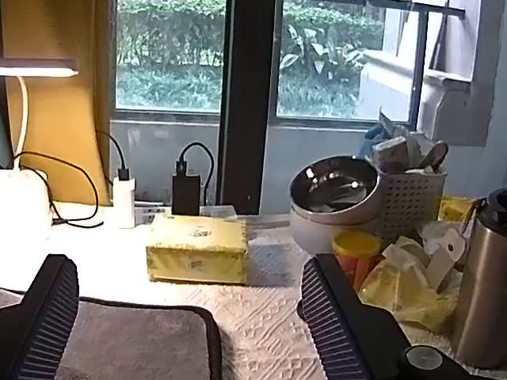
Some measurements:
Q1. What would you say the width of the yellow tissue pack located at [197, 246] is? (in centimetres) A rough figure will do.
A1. 12 cm

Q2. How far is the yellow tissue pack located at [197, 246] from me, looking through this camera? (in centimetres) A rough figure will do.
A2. 55 cm

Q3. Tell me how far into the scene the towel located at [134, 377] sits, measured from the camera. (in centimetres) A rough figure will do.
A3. 39 cm

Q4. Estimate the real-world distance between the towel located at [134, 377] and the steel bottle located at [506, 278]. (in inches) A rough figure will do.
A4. 13 in

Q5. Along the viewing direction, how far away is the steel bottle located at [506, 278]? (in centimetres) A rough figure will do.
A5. 35 cm

